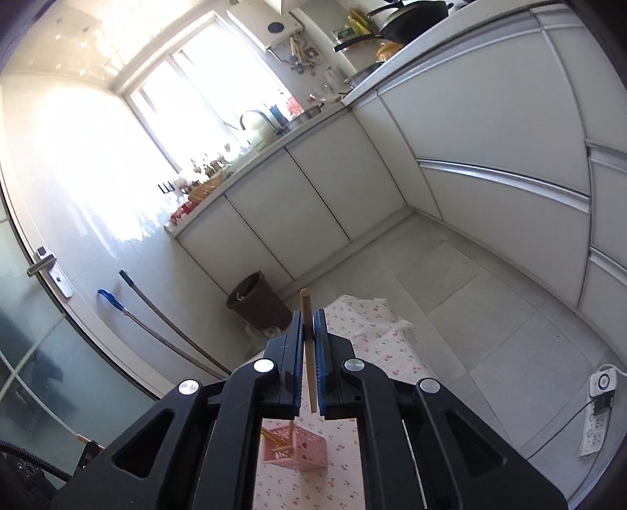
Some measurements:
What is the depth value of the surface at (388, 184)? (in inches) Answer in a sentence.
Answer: I'd estimate 49.6 inches.
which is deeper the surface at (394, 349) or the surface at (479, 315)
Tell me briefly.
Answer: The surface at (479, 315).
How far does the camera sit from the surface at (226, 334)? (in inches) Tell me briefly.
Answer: Looks like 46.9 inches.
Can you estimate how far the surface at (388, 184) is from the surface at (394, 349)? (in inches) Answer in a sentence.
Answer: That's roughly 40.7 inches.
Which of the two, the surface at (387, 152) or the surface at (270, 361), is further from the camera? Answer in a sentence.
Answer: The surface at (387, 152), it's more distant.
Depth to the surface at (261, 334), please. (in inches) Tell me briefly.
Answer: Roughly 48.7 inches.
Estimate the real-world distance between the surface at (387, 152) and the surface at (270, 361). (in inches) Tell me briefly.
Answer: 47.4 inches or so.
